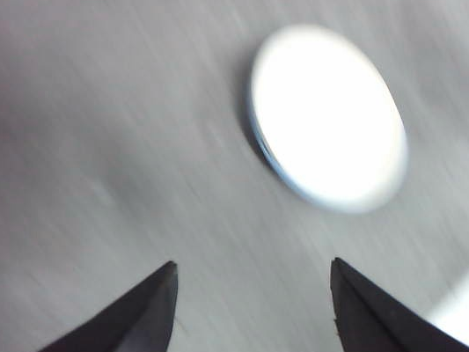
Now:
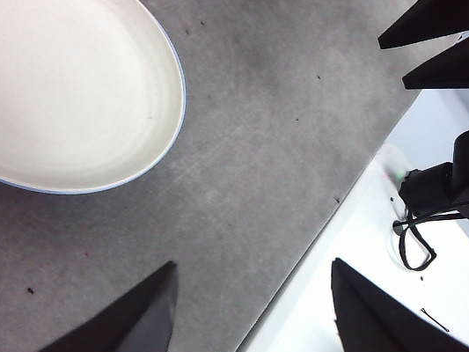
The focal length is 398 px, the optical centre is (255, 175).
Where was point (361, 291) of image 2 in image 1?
on the gripper
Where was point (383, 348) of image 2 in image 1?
on the gripper
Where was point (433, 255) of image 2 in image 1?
out of view
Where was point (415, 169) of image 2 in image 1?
out of view
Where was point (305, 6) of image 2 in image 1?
[439, 102]
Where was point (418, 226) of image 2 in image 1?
out of view
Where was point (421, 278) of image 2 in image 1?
out of view
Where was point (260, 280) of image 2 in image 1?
out of view
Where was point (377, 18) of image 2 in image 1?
out of view
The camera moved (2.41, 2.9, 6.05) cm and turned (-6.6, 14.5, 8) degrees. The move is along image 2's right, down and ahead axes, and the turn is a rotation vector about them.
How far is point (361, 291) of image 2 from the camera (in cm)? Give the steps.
In image 1: it moves with the camera, so can't triangulate
Depth ≈ 9.7 cm
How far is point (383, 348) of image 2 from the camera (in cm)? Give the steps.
In image 1: it moves with the camera, so can't triangulate
Depth ≈ 8.3 cm
